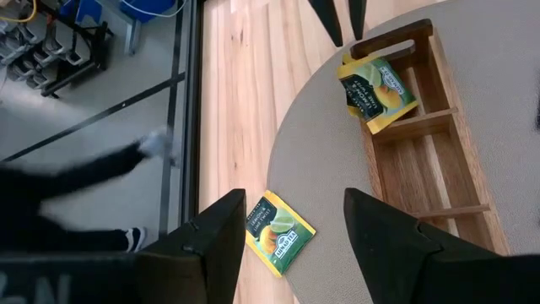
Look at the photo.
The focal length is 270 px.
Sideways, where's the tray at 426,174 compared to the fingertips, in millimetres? Roughly 130 mm right.
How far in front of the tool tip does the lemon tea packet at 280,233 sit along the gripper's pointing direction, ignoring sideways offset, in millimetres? That'd be 157 mm.
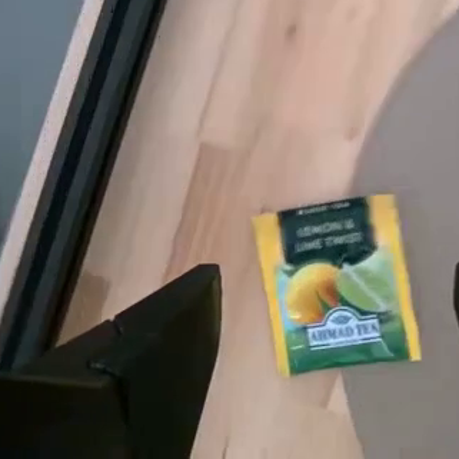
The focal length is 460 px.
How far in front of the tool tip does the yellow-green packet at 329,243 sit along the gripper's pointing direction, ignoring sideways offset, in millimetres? That'd be 94 mm.
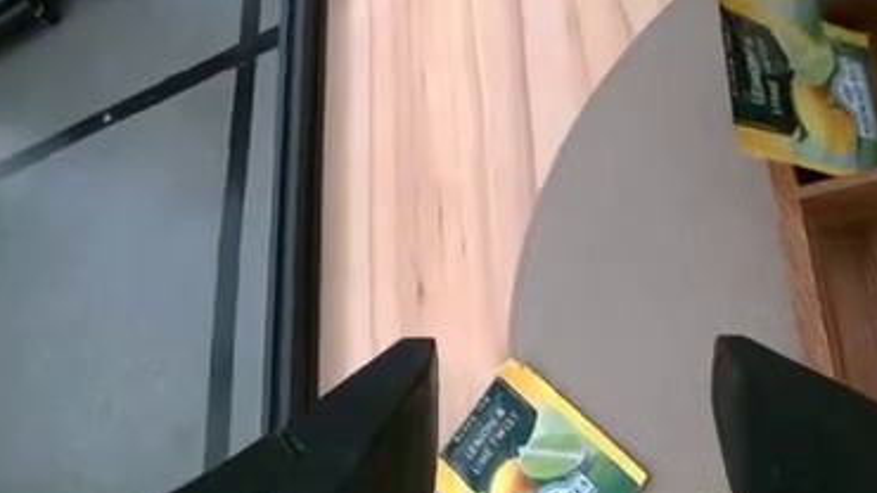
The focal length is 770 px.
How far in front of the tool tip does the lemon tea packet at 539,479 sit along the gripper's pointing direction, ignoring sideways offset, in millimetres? That'd be 156 mm.
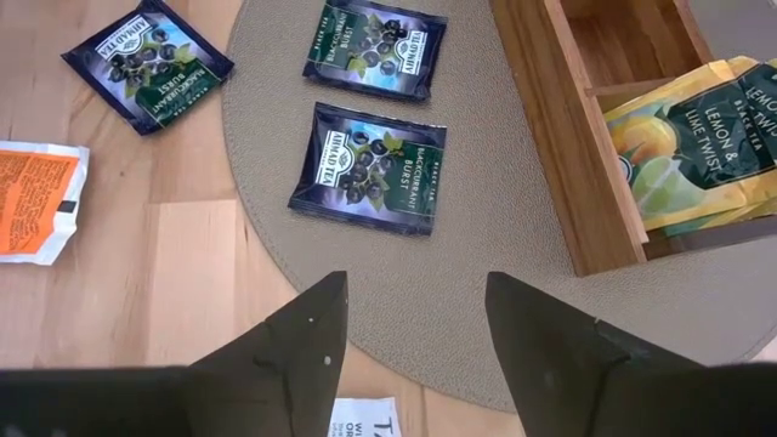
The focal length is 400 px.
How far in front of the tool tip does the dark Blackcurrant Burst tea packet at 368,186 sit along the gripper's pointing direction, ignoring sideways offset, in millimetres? That'd be 110 mm.
